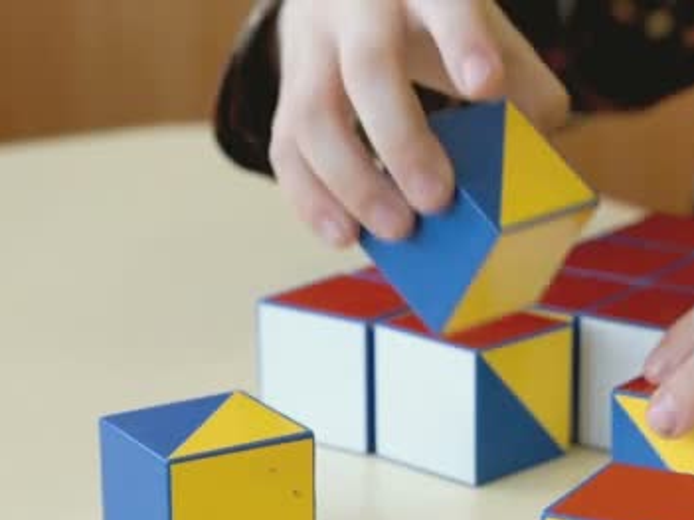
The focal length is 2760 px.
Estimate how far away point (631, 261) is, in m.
0.871
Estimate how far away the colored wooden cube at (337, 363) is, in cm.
81.6
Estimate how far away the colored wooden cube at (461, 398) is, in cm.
79.3
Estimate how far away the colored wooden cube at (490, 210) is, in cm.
76.9
